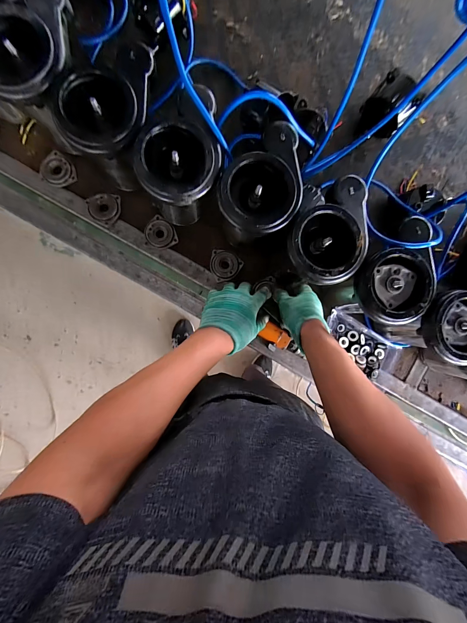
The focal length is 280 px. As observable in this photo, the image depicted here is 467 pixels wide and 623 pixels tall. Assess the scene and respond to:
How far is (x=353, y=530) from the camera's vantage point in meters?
0.19

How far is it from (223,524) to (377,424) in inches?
8.88

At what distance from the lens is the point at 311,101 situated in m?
0.60

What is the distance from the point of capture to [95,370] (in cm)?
129.4

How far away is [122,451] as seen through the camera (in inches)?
11.18

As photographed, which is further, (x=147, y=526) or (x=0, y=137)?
(x=0, y=137)

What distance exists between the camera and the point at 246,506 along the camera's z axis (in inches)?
8.09

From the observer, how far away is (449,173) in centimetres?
62.1

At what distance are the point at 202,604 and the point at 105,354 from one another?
1291mm

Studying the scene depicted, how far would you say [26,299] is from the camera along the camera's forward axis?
127.9cm

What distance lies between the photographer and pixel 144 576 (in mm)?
163

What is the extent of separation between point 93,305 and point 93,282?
0.357ft

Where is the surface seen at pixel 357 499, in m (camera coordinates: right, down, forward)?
(0.098, 0.149, 0.221)

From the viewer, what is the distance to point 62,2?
382 mm

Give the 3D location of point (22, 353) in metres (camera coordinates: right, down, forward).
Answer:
(-0.957, 0.193, 1.265)

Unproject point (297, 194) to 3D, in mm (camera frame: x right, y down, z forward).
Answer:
(95, -173, 413)

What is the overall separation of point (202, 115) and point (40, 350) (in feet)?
4.28

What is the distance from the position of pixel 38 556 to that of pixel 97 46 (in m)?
0.81

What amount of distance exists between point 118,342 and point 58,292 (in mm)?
361

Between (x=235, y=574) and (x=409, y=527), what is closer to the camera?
(x=235, y=574)

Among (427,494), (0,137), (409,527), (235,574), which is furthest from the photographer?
(0,137)

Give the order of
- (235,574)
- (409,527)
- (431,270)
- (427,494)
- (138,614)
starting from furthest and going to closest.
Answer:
(431,270), (427,494), (409,527), (235,574), (138,614)

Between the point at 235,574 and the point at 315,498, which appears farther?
the point at 315,498
